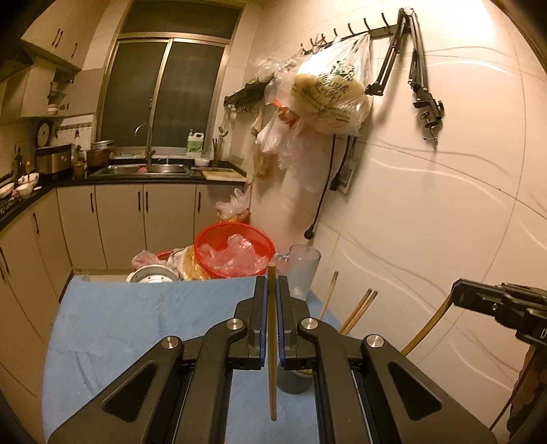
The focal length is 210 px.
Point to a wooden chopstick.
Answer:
(272,345)

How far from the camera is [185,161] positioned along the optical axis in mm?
1646

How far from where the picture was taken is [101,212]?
1069mm

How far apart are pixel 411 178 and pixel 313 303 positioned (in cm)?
41.5

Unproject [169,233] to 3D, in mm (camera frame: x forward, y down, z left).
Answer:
(1360, 44, 726)

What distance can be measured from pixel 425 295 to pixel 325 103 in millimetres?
527

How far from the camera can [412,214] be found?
41.5cm

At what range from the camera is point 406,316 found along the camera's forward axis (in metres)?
0.413

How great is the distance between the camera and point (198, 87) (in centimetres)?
151.5

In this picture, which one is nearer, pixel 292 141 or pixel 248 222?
pixel 292 141

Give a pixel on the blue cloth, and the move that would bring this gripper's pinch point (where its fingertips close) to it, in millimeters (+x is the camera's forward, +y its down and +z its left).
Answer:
(137, 328), offset (206, 176, 283)

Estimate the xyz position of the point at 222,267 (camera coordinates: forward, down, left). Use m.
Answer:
(0.708, 0.139, 0.172)

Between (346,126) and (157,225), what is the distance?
130.3cm

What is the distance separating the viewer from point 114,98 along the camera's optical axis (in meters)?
1.193

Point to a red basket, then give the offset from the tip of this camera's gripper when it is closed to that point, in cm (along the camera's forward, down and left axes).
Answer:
(234, 249), offset (65.1, 4.8, 14.1)

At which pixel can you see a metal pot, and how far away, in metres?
[152,273], 0.781 metres

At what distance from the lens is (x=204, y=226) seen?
4.770 ft

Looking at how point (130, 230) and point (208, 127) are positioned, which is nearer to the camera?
point (130, 230)

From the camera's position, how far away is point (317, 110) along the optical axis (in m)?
0.476

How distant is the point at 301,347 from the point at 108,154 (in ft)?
6.277

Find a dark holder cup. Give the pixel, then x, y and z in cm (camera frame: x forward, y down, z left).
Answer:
[294, 379], at (27.1, 24.4, -3.6)

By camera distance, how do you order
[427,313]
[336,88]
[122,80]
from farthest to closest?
1. [122,80]
2. [336,88]
3. [427,313]
